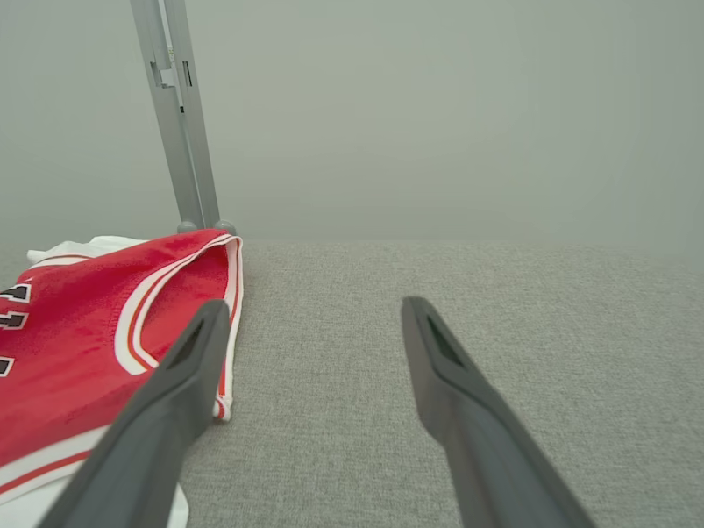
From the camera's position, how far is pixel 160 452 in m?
0.067

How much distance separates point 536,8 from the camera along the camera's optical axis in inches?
24.77

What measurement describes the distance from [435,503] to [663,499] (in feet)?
0.343

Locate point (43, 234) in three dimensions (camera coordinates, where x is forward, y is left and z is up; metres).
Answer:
(0.776, 0.602, 0.059)

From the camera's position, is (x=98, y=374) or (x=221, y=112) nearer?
(x=98, y=374)

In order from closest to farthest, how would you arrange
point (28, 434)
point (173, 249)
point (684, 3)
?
point (28, 434), point (173, 249), point (684, 3)

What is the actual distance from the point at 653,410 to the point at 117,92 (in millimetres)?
768

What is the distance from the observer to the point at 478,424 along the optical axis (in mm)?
76

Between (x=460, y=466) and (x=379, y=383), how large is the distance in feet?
0.615

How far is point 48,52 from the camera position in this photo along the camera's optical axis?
0.625 m

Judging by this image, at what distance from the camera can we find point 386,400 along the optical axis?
24.8 centimetres

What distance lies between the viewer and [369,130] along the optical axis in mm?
702

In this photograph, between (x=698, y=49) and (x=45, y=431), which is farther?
(x=698, y=49)

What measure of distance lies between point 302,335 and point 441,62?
0.527m

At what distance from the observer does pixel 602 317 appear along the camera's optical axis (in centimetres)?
33.1

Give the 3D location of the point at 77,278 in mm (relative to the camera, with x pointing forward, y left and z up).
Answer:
(285, 194, -10)

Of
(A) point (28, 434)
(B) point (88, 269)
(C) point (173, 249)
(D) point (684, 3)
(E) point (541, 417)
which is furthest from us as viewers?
(D) point (684, 3)

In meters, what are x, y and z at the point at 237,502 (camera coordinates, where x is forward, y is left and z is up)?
(0.191, 0.053, -0.110)

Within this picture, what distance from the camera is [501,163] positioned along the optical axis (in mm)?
736

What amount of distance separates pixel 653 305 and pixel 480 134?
17.02 inches

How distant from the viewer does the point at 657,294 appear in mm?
368

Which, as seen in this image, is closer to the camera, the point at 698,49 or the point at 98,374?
the point at 98,374

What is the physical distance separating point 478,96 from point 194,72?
0.435 m
